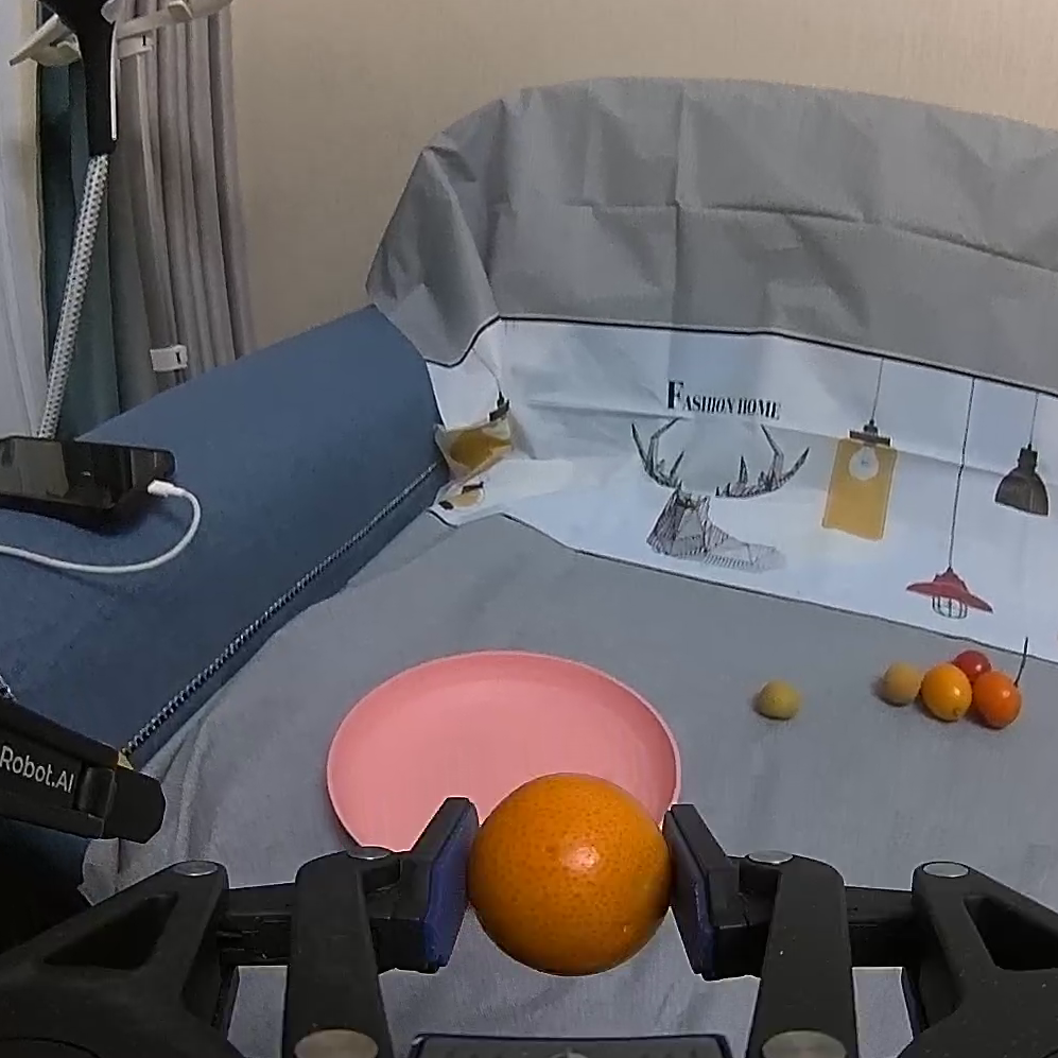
The orange at [570, 869] has a width of 32 mm.
Of the two, the yellow-green fruit at [777, 701] and the orange at [570, 869], the farther is the yellow-green fruit.
